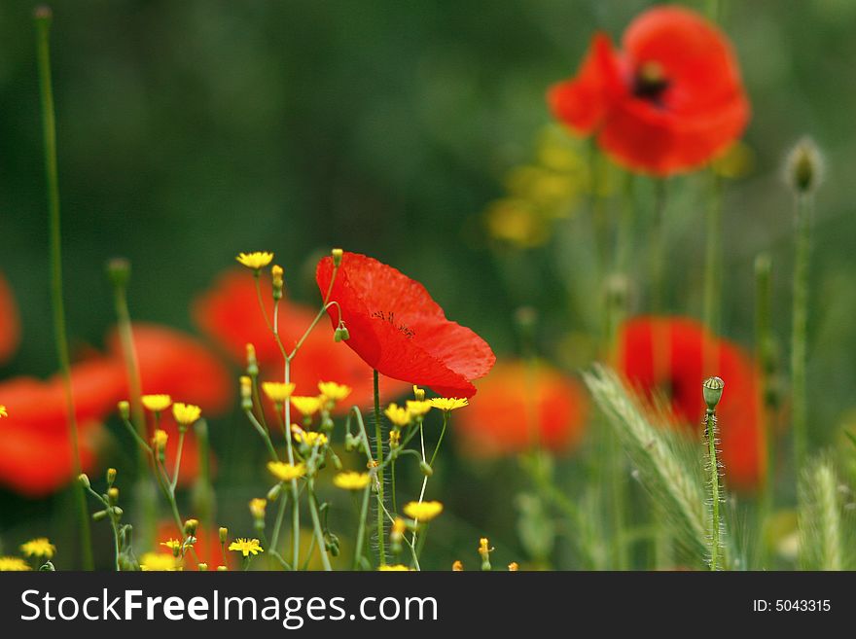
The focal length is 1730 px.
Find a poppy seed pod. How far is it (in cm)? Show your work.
Pixel: (803, 166)
Endpoints: (802, 194), (806, 136)
Span in pixels = sqrt((806 - 802)^2 + (194 - 136)^2) = 58 px
Real span: about 2.2 cm
Distance from the camera = focal length * real span / span in pixels = 1730 * 2.2 / 58 = 65.6 cm
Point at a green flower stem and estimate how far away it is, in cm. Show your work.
Pixel: (54, 267)
Endpoints: (39, 11), (86, 567)
Span in pixels = sqrt((86 - 39)^2 + (567 - 11)^2) = 558 px
Real span: about 17.7 cm
Distance from the camera = focal length * real span / span in pixels = 1730 * 17.7 / 558 = 54.9 cm
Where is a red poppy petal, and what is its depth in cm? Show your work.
Pixel: (402, 327)
Endpoints: (318, 265), (474, 387)
Span in pixels = sqrt((474 - 318)^2 + (387 - 265)^2) = 198 px
Real span: about 5.9 cm
Distance from the camera = focal length * real span / span in pixels = 1730 * 5.9 / 198 = 51.6 cm
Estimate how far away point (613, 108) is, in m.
0.764
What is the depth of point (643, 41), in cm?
81.7
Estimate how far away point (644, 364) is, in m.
0.850
